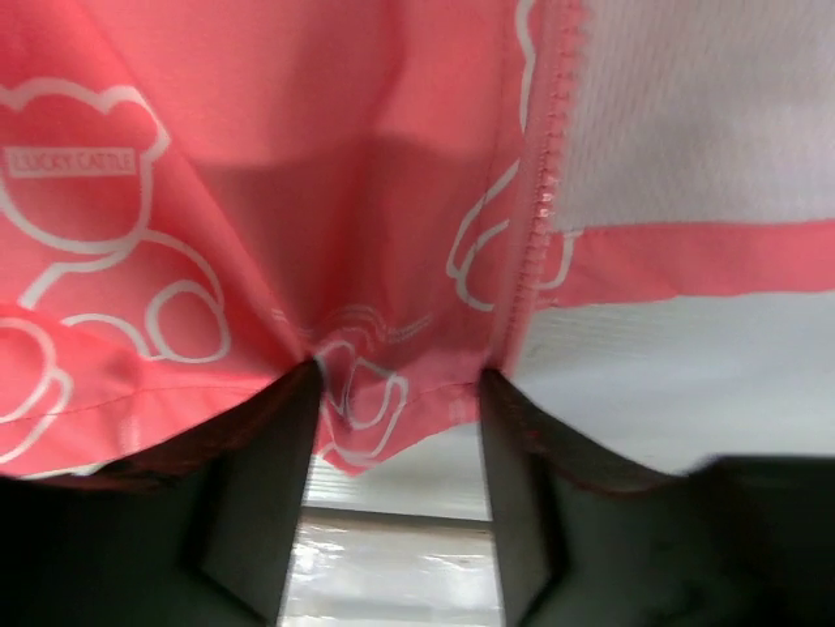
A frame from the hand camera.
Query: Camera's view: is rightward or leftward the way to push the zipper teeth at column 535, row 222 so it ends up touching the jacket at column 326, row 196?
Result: Leftward.
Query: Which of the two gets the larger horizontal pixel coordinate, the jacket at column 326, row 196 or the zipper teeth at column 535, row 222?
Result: The zipper teeth.
